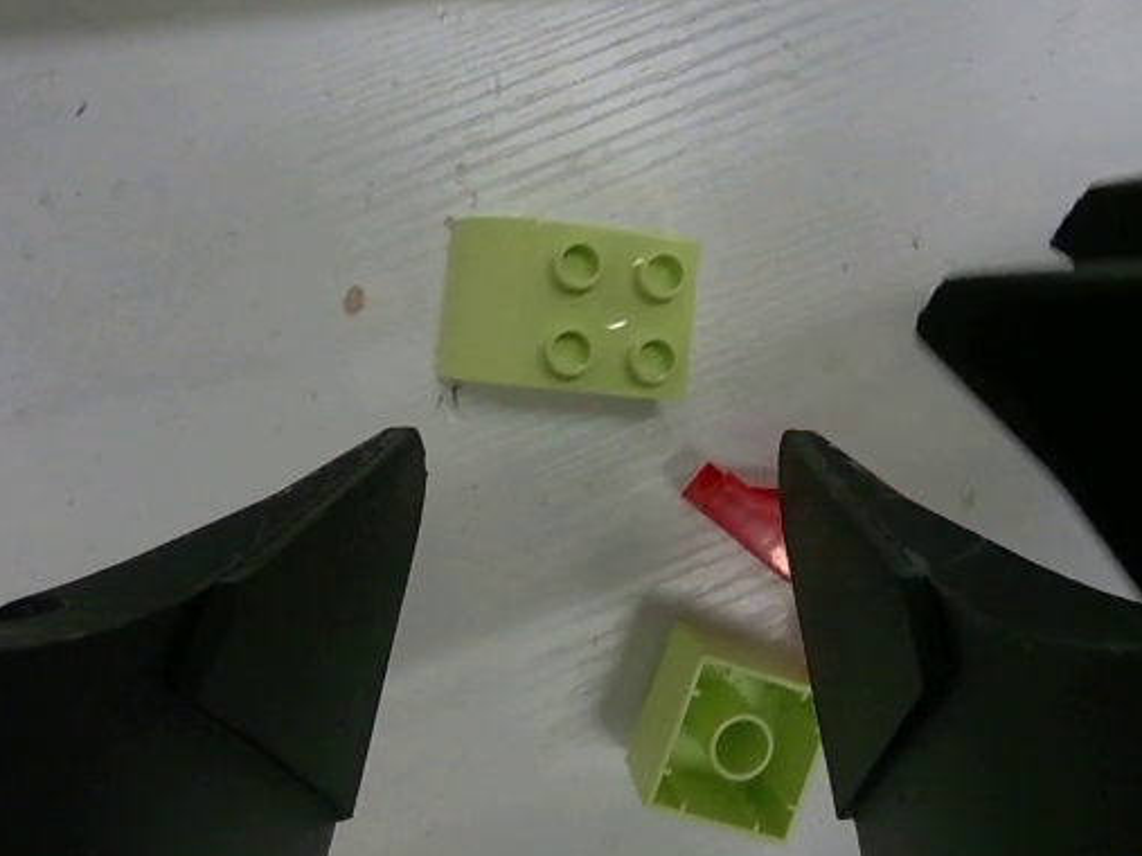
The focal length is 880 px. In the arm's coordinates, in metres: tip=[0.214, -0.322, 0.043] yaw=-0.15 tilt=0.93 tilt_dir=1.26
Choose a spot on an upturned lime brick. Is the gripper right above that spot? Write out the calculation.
Upturned lime brick: at (728, 728)
Where the gripper would land: (582, 434)
Gap right in the image ≈ 0.027 m
Gap up in the image ≈ -0.059 m
Image right, in the arm's axes = (cos(yaw), sin(yaw)) = (cos(-0.15), sin(-0.15)) = (0.989, -0.149)
Image up, in the arm's axes = (-sin(yaw), cos(yaw)) = (0.149, 0.989)
Move = gap right * image right + gap up * image up = 0.027 * (0.989, -0.149) + (-0.059) * (0.149, 0.989) = (0.018, -0.062) m
Target = tip + move = (0.214, -0.322) + (0.018, -0.062) = (0.232, -0.384) m
Distance to move = sqrt(0.018^2 + (-0.062)^2) = 0.065 m
Lined up (within 0.02 m)? 0.065 >= 0.02, so no
